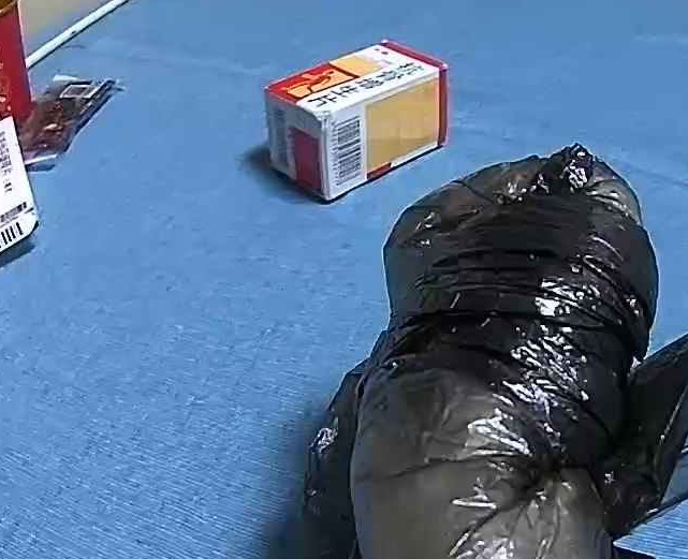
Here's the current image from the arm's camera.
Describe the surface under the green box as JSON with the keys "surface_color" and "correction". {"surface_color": "blue", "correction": "The box is not green; it is white, red and orange-yellow."}
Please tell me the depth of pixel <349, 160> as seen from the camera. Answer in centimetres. It's 30.6 centimeters away.
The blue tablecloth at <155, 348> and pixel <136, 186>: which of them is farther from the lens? Farther: pixel <136, 186>
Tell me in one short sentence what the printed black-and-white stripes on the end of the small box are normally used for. They are a barcode, which is scanned to identify a product.
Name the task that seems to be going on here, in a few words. Possibly picking up items from a table
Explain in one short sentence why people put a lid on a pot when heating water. A lid keeps heat in, so the water boils sooner.
